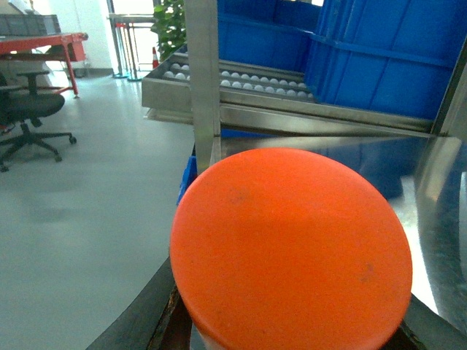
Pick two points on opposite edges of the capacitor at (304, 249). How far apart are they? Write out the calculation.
Physical size ≈ 5.3 cm
Edges: (170, 249), (409, 249)
Size in pixels = 409 - 170 = 239 px
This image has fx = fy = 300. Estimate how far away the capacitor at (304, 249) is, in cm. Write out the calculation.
Depth = focal length · physical size / size in pixels = 300 · 5.3 / 239 = 6.7 cm
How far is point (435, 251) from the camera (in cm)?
39.1
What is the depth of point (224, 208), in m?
0.06
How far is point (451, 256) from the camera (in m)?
0.38
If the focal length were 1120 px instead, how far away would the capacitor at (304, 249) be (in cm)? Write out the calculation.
Depth = focal length · physical size / size in pixels = 1120 · 5.3 / 239 = 24.8 cm
